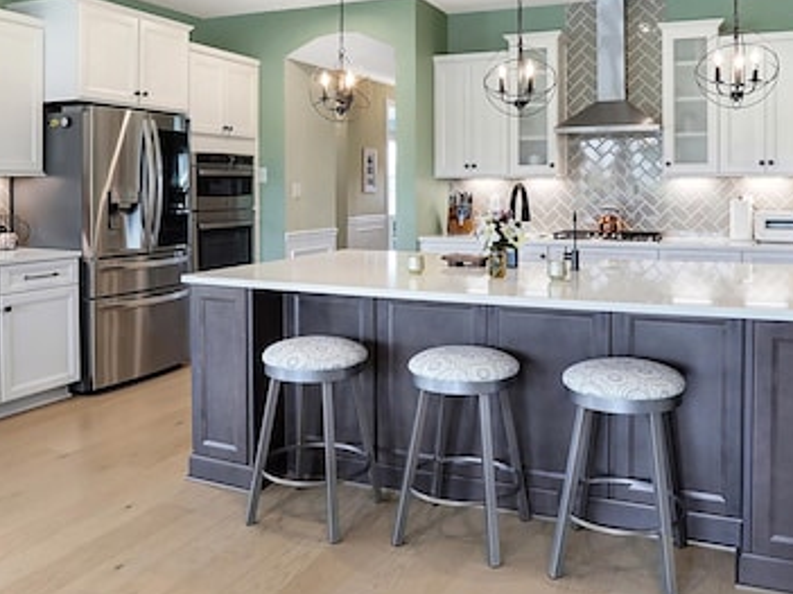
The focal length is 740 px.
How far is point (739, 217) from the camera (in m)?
5.44
